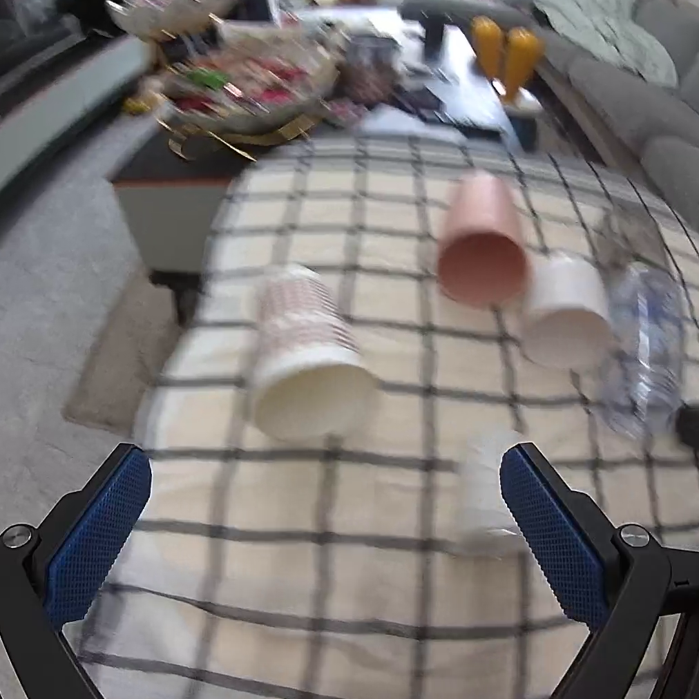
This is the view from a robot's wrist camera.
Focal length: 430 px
Q: Compared to the white cup at (566, 311), is the checked cloth at (289, 598) more to the left or to the right in this photo? Return JSON.
A: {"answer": "left"}
Q: For grasp planning: is the width of the checkered paper cup at (313, 386) more than 20 mm? Return JSON.
A: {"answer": true}
Q: Taking the white cup at (566, 311) as the fixed target, in which direction, right or left, must the checkered paper cup at (313, 386) travel within the frame? Return JSON.
A: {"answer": "right"}
Q: To bring the pink cup at (481, 255) to the checked cloth at (289, 598), should the robot move it toward the left or the right side of the image? Return JSON.
A: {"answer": "left"}
Q: in terms of distance from the camera, is the pink cup at (481, 255) farther or closer than the checked cloth at (289, 598)? Return JSON.
A: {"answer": "farther"}
Q: With respect to the picture, does the checkered paper cup at (313, 386) head down or up to reach the checked cloth at (289, 598)? Return JSON.
A: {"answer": "down"}
Q: In the image, does the checked cloth at (289, 598) appear up or down from the white cup at (566, 311)? Return JSON.
A: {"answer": "down"}
